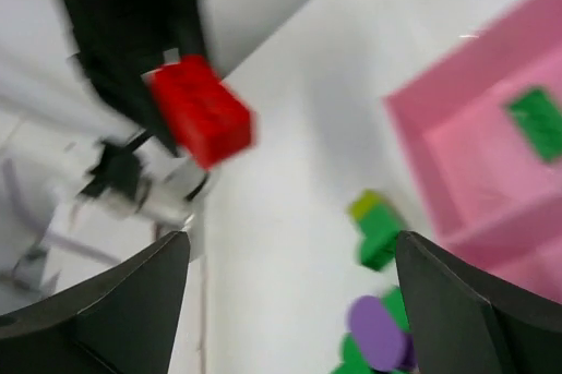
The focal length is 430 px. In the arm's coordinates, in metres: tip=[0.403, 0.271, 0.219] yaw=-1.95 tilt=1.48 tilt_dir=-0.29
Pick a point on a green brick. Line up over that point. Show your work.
Green brick: pixel (549, 131)
Spot straight below the gripper: (509, 350)
Gap right in the picture ≈ 0.075 m
Gap up in the picture ≈ 0.146 m
Picture right, in the arm's axes = (cos(yaw), sin(yaw)) = (cos(-1.95), sin(-1.95)) = (-0.370, -0.929)
Picture up, in the arm's axes = (-sin(yaw), cos(yaw)) = (0.929, -0.370)
Move = gap right · picture right + gap up · picture up = 0.075 · (-0.370, -0.929) + 0.146 · (0.929, -0.370) = (0.108, -0.124) m
New position = tip + move = (0.403, 0.271) + (0.108, -0.124) = (0.511, 0.147) m
Length of the move = √(0.108² + (-0.124)²) = 0.164 m
Lined up already (within 0.02 m)? 0.164 ≥ 0.02, so no
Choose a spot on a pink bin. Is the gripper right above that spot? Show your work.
Pink bin: pixel (554, 227)
Spot straight below the gripper: (509, 350)
Gap right in the picture ≈ 0.057 m
Gap up in the picture ≈ 0.066 m
Picture right, in the arm's axes = (cos(yaw), sin(yaw)) = (cos(-1.95), sin(-1.95)) = (-0.370, -0.929)
Picture up, in the arm's axes = (-sin(yaw), cos(yaw)) = (0.929, -0.370)
Move = gap right · picture right + gap up · picture up = 0.057 · (-0.370, -0.929) + 0.066 · (0.929, -0.370) = (0.040, -0.077) m
New position = tip + move = (0.403, 0.271) + (0.040, -0.077) = (0.443, 0.194) m
Length of the move = √(0.040² + (-0.077)²) = 0.087 m
Lined up (within 0.02 m)? 0.087 ≥ 0.02, so no
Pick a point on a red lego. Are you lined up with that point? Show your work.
Red lego: pixel (210, 121)
Spot straight below the gripper: (509, 350)
Gap right in the picture ≈ -0.055 m
Gap up in the picture ≈ 0.087 m
Picture right, in the arm's axes = (cos(yaw), sin(yaw)) = (cos(-1.95), sin(-1.95)) = (-0.370, -0.929)
Picture up, in the arm's axes = (-sin(yaw), cos(yaw)) = (0.929, -0.370)
Move = gap right · picture right + gap up · picture up = -0.055 · (-0.370, -0.929) + 0.087 · (0.929, -0.370) = (0.101, 0.019) m
New position = tip + move = (0.403, 0.271) + (0.101, 0.019) = (0.504, 0.290) m
Length of the move = √(0.101² + 0.019²) = 0.103 m
Lined up (within 0.02 m)? 0.103 ≥ 0.02, so no
